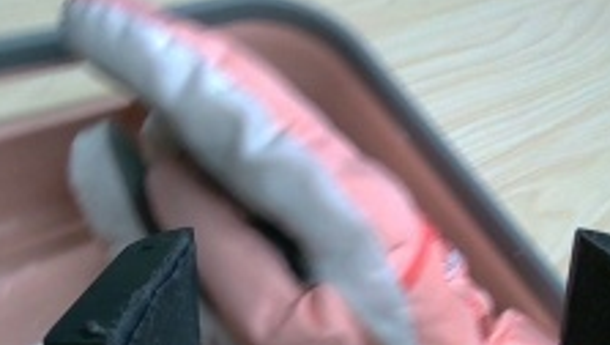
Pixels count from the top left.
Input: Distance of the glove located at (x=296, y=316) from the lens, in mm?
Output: Its depth is about 138 mm.
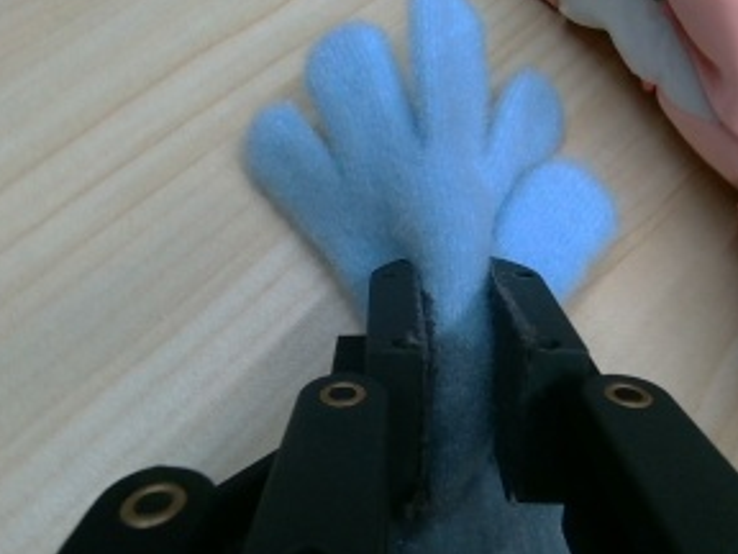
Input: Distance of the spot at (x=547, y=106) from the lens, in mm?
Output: Its depth is about 125 mm.
